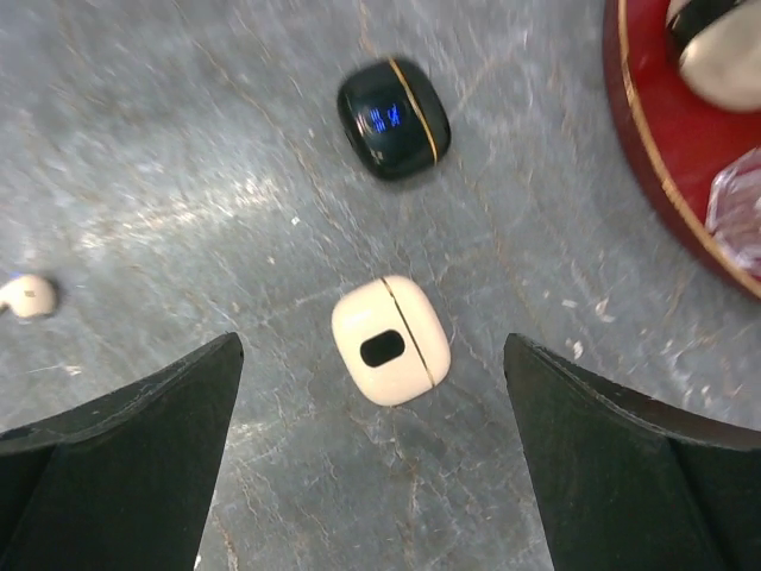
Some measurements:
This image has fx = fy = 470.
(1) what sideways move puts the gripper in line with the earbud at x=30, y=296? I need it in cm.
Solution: left 14.0 centimetres
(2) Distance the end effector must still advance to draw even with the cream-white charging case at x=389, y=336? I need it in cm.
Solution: 2.9 centimetres
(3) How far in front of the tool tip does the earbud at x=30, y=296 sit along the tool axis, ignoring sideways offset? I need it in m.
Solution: 0.039 metres
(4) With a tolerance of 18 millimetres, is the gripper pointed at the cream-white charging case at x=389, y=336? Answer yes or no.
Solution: no
